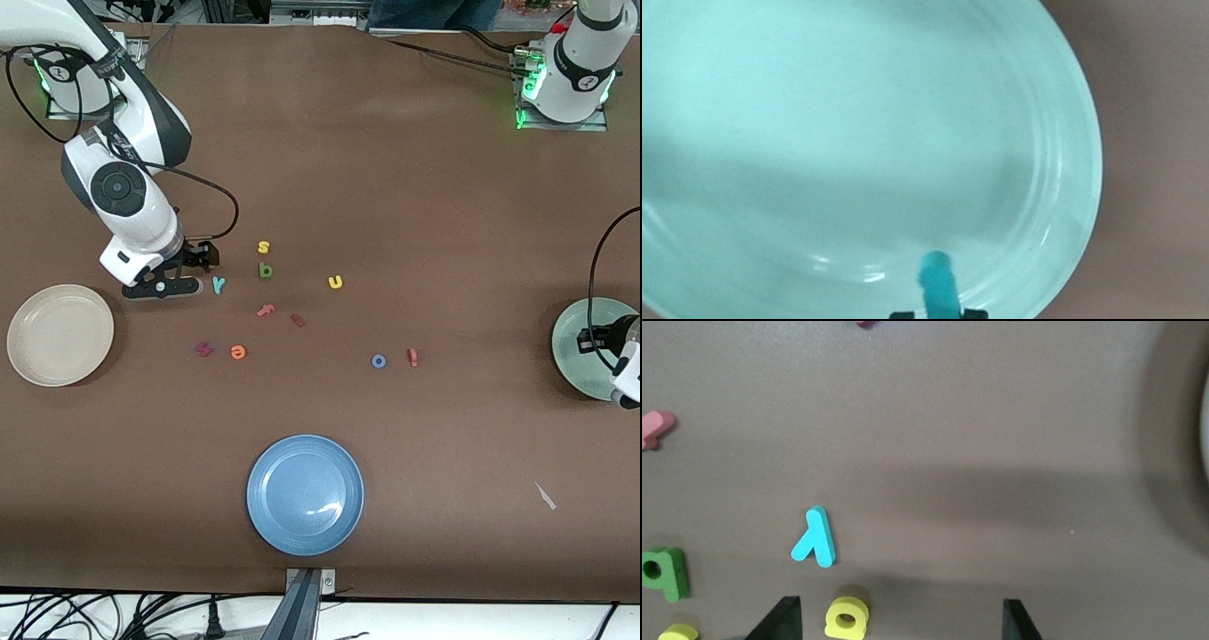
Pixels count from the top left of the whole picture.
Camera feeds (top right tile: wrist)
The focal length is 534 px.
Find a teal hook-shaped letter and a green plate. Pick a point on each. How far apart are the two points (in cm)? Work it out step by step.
Teal hook-shaped letter: at (936, 301), depth ≈ 15.0 cm
Green plate: at (775, 109), depth ≈ 20.0 cm
Difference across the image ≈ 8.6 cm
Depth difference = 20.0 - 15.0 = 5.0 cm
Straight-line distance = √(difference across the image² + depth difference²) = √(8.6² + 5.0²) = 9.9 cm
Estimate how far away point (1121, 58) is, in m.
0.191
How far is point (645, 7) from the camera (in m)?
0.176
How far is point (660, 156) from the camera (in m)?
0.207
